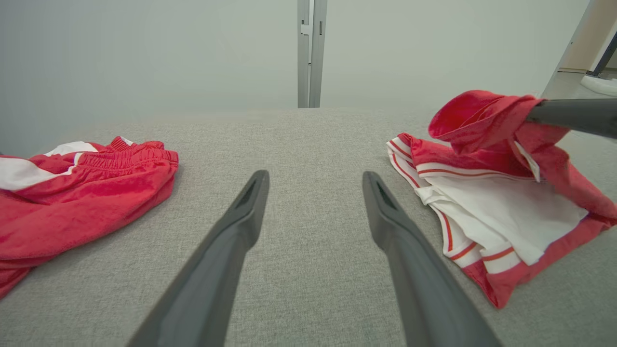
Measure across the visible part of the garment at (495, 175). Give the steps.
Real span ≈ 17.7 cm
Endpoints: (447, 103), (552, 262)
Span in pixels = √((552 − 447)² + (262 − 103)²) = 191 px
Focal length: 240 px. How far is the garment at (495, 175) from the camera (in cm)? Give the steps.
Distance = focal length × real span ÷ span in pixels = 240 × 17.7 ÷ 191 = 22.2 cm
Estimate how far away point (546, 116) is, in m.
0.162
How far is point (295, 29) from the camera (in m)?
0.670
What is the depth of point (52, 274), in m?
0.180
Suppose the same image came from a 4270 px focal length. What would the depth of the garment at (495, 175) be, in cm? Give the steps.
Distance = focal length × real span ÷ span in pixels = 4270 × 17.7 ÷ 191 = 395.7 cm
